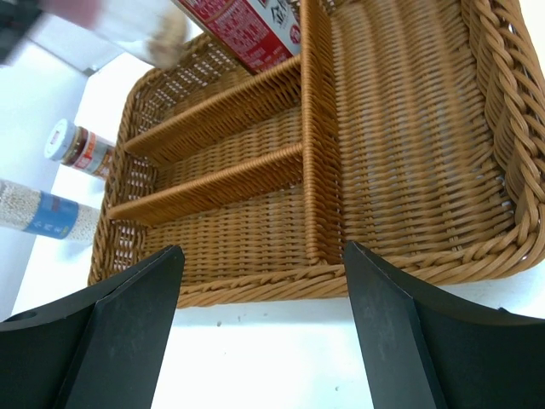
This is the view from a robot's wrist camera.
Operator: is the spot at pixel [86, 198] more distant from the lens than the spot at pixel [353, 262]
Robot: Yes.
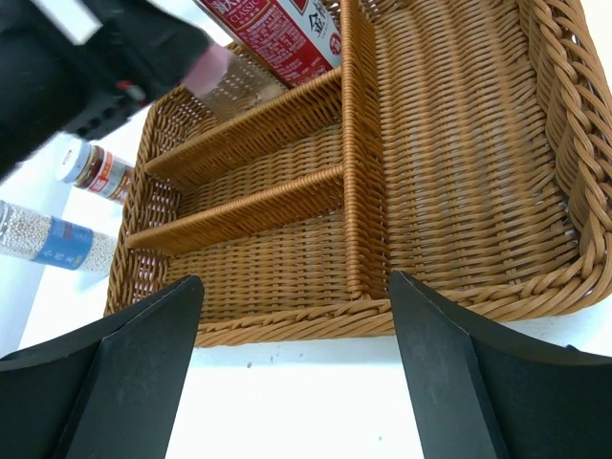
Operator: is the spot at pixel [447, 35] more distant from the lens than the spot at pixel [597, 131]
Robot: Yes.
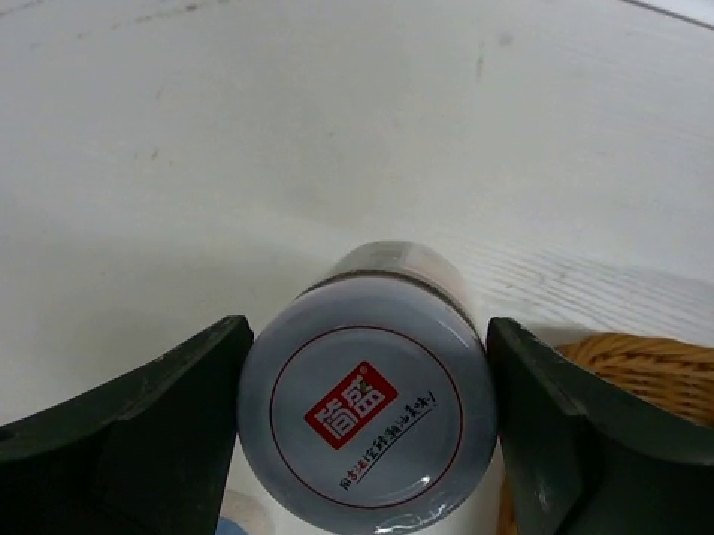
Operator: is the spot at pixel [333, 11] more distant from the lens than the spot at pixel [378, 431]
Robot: Yes.
